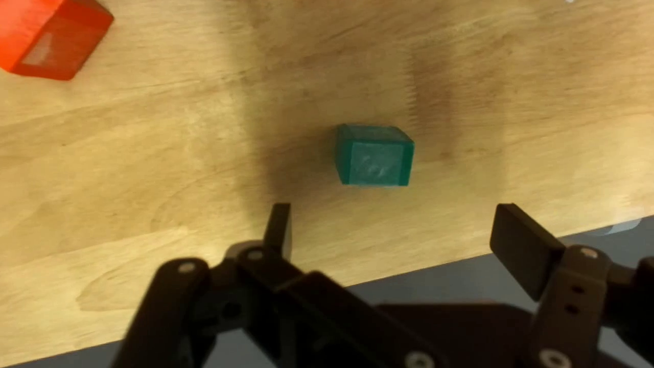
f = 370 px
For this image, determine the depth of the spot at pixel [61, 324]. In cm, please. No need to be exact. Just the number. 24
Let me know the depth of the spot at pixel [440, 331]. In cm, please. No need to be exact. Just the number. 9
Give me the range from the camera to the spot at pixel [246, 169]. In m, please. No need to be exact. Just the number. 0.21
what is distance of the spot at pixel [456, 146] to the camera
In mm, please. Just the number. 218
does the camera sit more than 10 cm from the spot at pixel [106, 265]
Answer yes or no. yes
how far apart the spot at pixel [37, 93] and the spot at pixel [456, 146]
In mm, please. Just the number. 222
